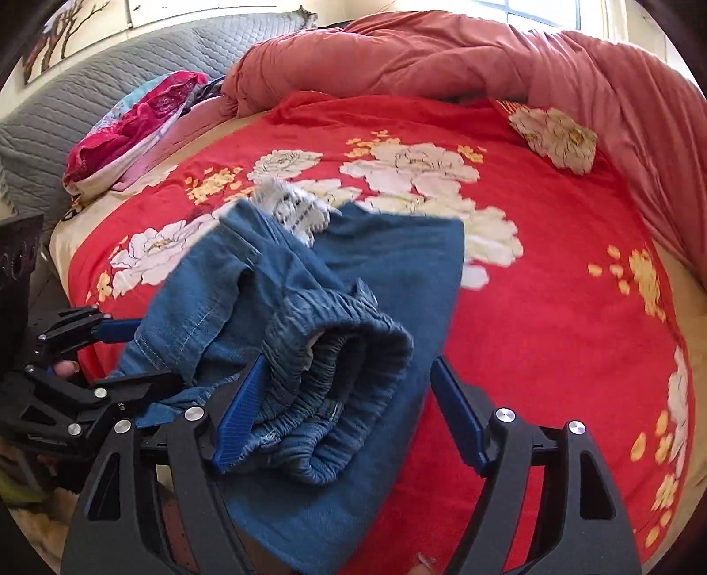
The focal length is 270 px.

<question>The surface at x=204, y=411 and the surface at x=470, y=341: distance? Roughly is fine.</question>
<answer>0.14 metres</answer>
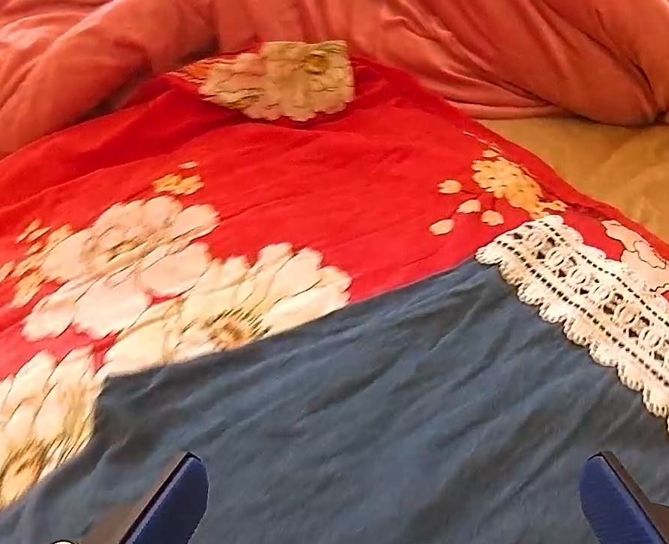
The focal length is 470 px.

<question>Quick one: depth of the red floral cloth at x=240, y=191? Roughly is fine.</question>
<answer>0.39 metres</answer>
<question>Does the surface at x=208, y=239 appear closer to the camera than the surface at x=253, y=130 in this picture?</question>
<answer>yes</answer>
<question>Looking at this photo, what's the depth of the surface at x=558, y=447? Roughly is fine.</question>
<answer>0.18 metres</answer>
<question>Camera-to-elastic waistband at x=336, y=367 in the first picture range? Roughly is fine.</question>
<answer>0.12 metres</answer>
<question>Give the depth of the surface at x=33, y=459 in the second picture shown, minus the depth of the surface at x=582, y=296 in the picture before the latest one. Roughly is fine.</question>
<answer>0.05 metres</answer>
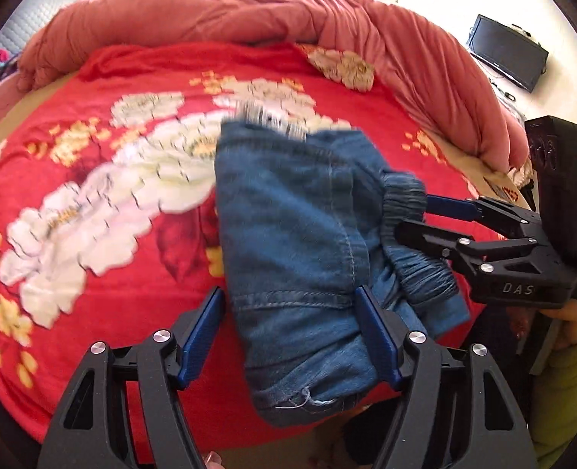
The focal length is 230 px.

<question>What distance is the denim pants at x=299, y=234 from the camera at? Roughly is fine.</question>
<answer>0.11 metres</answer>
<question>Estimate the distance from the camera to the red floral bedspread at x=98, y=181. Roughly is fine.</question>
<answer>0.15 metres</answer>
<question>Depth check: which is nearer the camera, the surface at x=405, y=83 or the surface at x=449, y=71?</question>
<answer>the surface at x=449, y=71</answer>
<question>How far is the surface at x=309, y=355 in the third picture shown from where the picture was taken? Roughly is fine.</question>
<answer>0.09 metres</answer>
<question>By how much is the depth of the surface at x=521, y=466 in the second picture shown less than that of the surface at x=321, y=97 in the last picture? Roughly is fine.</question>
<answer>0.21 metres</answer>
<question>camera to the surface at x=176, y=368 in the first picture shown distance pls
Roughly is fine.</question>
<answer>0.12 metres</answer>
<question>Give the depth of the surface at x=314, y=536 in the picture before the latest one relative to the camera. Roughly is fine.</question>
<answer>0.16 metres</answer>
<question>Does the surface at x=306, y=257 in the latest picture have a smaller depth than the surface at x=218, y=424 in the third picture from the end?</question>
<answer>no</answer>
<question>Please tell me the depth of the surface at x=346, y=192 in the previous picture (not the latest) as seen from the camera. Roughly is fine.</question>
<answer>0.38 metres</answer>
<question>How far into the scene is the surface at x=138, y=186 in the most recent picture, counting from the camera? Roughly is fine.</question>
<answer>0.16 metres</answer>
